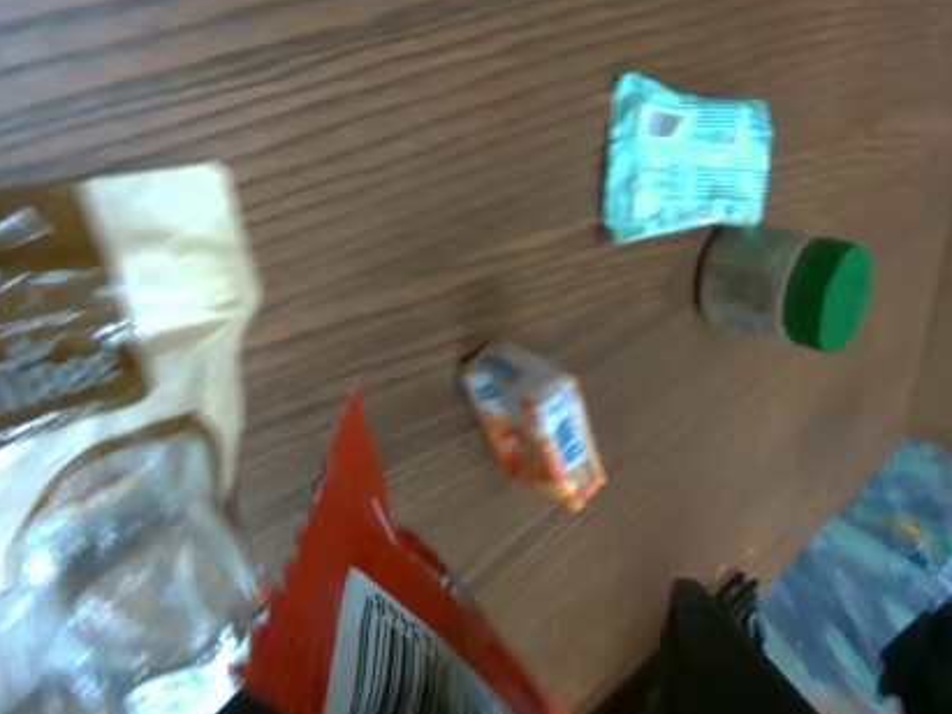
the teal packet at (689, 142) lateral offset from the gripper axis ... 9.2 cm right
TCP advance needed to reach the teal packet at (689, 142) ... 33.3 cm
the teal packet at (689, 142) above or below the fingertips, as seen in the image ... above
